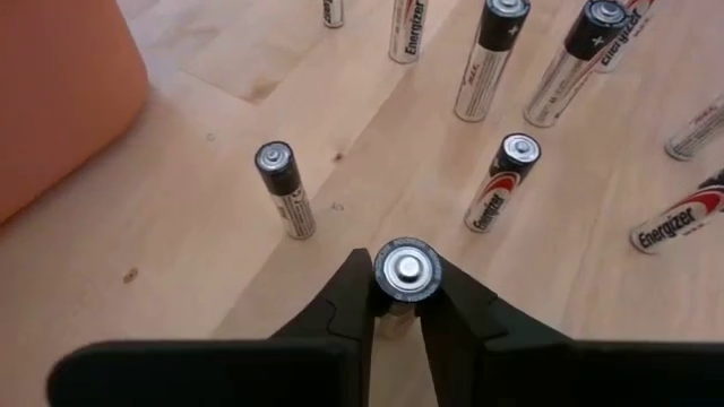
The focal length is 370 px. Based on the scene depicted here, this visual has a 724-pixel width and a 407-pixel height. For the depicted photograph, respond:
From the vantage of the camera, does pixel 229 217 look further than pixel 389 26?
No

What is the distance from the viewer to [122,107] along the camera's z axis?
14.1cm

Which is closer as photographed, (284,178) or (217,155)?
(284,178)

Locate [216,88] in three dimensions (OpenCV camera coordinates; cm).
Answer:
(-6.6, -5.3, 16.2)

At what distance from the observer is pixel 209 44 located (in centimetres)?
17.5

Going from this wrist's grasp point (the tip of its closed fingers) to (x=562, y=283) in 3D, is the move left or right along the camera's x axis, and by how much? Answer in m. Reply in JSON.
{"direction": "right", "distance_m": 0.055}

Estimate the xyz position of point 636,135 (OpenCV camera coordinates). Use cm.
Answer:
(11.0, -2.9, 14.8)

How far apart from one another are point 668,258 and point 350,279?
0.371ft

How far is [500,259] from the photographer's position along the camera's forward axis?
0.124 metres

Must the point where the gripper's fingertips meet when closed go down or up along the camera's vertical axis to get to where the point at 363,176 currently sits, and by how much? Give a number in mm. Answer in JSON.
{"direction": "up", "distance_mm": 31}

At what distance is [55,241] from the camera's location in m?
0.129

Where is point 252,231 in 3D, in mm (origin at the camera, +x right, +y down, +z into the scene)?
(-40, 8, 130)

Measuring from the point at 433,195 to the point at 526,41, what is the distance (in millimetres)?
99

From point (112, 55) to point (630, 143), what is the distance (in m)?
0.199

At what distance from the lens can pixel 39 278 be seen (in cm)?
12.2

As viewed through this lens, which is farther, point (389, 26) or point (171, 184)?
point (389, 26)

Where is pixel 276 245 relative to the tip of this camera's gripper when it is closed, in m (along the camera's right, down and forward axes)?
(-0.041, -0.006, 0.018)

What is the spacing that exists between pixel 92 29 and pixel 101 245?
0.072 m

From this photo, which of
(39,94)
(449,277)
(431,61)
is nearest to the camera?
(449,277)

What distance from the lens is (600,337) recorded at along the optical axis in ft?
0.368

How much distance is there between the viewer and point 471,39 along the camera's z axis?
0.175 meters

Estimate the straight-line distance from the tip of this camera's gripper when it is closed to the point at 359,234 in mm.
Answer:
25

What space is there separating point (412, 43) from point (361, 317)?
0.432 ft

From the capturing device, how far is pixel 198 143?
148 mm

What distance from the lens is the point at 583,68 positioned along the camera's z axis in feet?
0.398

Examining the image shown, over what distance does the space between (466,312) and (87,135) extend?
0.146 meters

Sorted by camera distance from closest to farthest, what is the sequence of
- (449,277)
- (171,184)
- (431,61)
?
1. (449,277)
2. (171,184)
3. (431,61)
